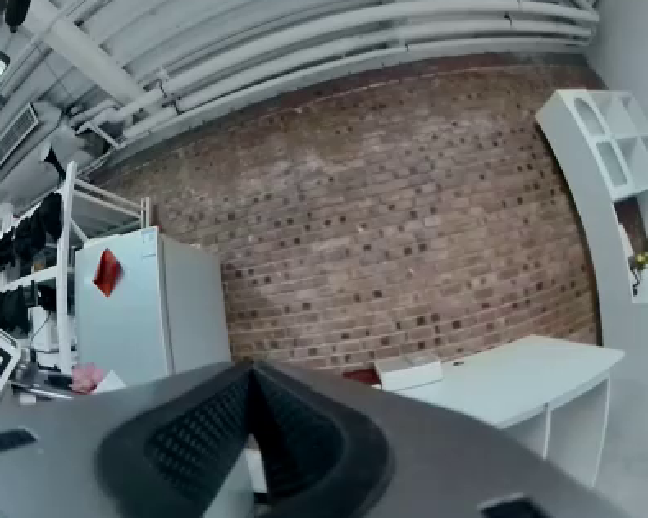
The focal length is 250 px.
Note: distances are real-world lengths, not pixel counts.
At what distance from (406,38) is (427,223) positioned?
1143mm

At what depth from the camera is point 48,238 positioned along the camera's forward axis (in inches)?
28.93

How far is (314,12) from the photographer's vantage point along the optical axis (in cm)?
121.1

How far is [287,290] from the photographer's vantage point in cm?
128.8

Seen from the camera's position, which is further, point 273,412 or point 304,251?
point 304,251

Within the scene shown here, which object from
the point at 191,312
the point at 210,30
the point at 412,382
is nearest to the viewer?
the point at 191,312

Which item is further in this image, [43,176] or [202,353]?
[43,176]

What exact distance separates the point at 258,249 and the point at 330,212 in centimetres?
44.7

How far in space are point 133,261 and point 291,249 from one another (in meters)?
0.786

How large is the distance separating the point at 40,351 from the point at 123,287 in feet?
2.446

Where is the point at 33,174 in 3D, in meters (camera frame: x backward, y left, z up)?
(-1.164, 2.551, 0.737)

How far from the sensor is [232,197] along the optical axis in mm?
1379

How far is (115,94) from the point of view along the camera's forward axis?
106.7 cm

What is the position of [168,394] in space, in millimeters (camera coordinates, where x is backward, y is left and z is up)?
(-67, 50, -48)

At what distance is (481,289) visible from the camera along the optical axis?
1.236 meters

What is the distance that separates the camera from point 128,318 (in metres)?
0.694

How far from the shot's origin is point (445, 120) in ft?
4.484
